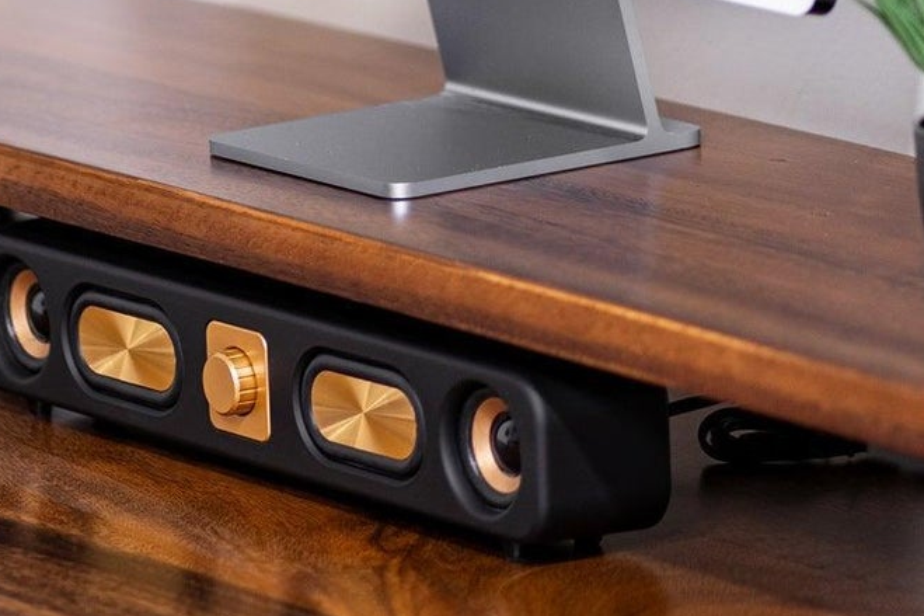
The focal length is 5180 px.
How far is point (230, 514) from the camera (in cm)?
169.3
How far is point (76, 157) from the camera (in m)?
1.75
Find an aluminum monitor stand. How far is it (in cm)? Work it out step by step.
Pixel: (492, 91)
Opposite edges: (220, 157), (634, 41)
Apparent span = sqrt((634 - 220)^2 + (157 - 41)^2) = 430 px
Physical span ≈ 14.5 cm
Distance = focal length * physical span / apparent span = 5180 * 14.5 / 430 = 174.7 cm
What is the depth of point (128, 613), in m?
1.60
